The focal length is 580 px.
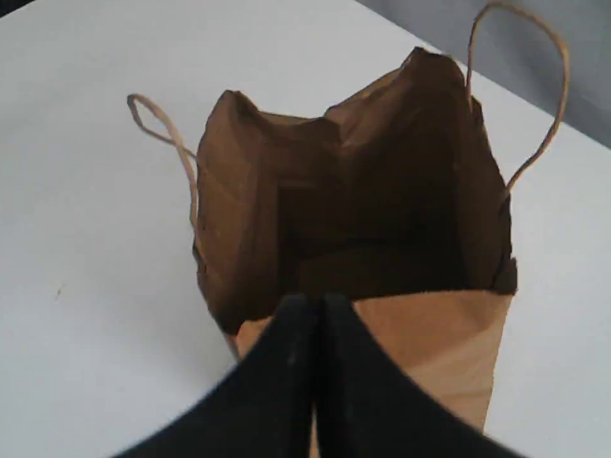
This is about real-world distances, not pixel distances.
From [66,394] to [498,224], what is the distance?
0.442 meters

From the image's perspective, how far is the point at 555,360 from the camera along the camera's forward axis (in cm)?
51.4

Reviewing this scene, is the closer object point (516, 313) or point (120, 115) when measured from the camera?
point (516, 313)

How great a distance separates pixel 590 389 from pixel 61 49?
81.1cm

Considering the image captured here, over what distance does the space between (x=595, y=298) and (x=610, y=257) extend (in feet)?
0.156

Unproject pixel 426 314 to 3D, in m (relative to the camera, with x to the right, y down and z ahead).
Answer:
(0.063, 0.044, 0.301)

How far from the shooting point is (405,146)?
0.456 metres

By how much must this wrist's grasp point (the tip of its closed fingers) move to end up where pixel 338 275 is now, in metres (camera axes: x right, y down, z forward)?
(0.030, 0.024, 0.455)

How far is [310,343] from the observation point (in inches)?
3.83

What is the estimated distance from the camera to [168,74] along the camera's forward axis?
794mm

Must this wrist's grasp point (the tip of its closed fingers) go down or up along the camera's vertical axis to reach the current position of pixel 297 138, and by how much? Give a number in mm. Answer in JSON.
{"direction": "up", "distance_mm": 91}

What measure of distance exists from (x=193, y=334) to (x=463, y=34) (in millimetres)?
516

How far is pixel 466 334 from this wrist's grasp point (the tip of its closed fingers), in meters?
0.199

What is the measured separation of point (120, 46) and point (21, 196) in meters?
0.274

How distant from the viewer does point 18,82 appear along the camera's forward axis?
831 mm

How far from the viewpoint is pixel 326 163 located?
458 mm

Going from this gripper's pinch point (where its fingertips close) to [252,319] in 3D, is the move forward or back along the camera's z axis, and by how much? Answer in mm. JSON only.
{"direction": "forward", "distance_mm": 275}

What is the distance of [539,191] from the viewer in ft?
1.993

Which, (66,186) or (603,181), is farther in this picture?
(66,186)

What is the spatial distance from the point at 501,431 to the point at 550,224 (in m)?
0.213

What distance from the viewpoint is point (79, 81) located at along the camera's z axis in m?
0.813

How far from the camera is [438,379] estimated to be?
13.22 inches

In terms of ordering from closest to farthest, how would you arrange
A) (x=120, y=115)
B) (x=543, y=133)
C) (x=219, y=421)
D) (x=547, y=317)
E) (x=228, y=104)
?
(x=219, y=421) < (x=228, y=104) < (x=547, y=317) < (x=543, y=133) < (x=120, y=115)

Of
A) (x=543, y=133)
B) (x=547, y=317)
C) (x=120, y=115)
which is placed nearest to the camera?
(x=547, y=317)

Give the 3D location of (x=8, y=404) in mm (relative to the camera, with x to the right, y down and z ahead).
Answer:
(-280, 165, 566)

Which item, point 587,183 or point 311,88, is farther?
point 311,88

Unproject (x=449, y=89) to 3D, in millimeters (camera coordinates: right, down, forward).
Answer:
(98, -95, 388)
